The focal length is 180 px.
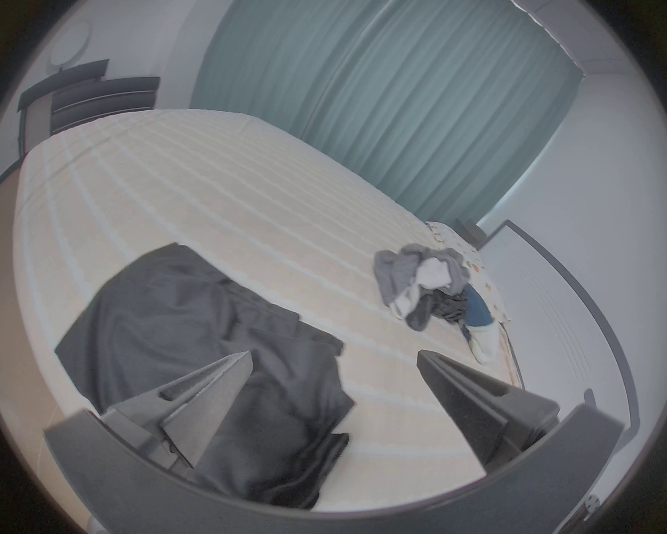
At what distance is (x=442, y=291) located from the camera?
0.353m

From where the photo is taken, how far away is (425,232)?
95.4 cm

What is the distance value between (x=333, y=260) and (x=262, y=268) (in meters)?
0.149

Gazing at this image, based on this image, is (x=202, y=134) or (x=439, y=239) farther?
(x=439, y=239)

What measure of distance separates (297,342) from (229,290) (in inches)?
4.24

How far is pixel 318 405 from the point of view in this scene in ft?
0.525

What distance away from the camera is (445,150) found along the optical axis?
43.69 inches

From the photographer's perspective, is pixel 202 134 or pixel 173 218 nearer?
pixel 173 218

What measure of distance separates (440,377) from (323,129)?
1706 mm

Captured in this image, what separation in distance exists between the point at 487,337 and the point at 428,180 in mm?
1325

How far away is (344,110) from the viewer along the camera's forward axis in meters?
1.152

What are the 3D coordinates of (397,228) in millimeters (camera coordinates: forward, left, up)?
(739, -279, 165)

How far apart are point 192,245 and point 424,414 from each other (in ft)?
1.479

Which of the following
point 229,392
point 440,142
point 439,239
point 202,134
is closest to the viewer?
point 229,392

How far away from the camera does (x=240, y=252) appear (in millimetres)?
265

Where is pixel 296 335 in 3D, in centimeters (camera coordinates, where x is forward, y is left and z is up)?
(21.3, 4.4, -8.4)

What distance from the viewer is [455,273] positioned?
336 mm

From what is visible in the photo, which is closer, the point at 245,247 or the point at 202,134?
the point at 245,247

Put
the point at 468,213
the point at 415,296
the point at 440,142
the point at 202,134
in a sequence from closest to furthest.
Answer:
1. the point at 415,296
2. the point at 202,134
3. the point at 440,142
4. the point at 468,213

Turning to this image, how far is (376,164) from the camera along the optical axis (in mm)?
1336

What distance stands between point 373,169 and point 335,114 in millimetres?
555

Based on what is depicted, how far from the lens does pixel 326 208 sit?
0.515m

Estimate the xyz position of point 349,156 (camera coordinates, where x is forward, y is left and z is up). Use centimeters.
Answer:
(135.4, -14.0, 92.2)
